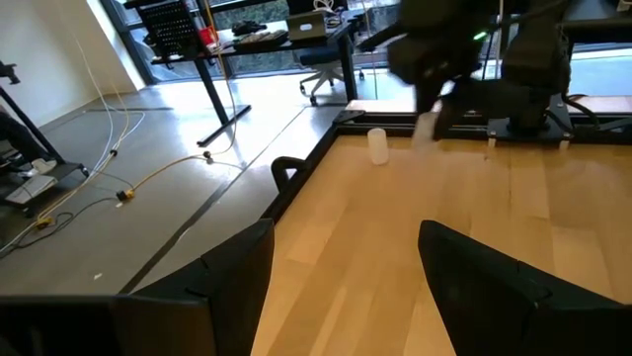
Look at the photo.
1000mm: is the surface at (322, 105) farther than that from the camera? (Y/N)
Y
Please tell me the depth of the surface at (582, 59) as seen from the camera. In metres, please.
The range from the camera to the surface at (582, 59) is 2.535m.
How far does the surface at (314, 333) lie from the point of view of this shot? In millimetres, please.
The surface at (314, 333) appears at a camera distance of 369mm.
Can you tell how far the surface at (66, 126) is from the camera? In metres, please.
Seen from the camera, the surface at (66, 126) lies at a depth of 4.178m.
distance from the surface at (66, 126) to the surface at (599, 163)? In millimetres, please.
The straight-line distance between the surface at (66, 126) and the surface at (599, 163) is 5318mm.
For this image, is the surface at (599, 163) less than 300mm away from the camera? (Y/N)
N
